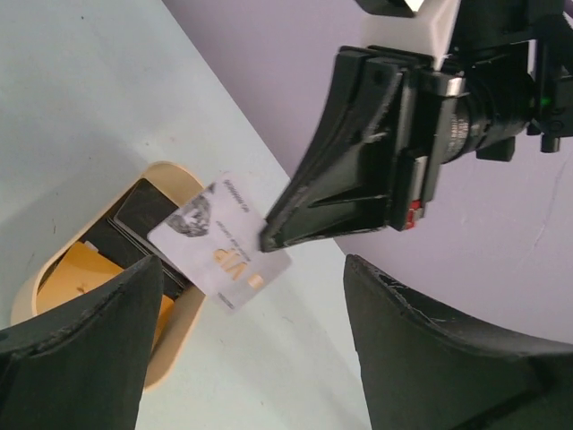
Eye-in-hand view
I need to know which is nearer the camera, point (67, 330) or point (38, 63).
point (67, 330)

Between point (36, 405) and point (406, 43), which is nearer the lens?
point (36, 405)

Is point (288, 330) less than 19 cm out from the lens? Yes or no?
no

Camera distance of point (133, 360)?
10.9 cm

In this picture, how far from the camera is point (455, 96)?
20.4 cm

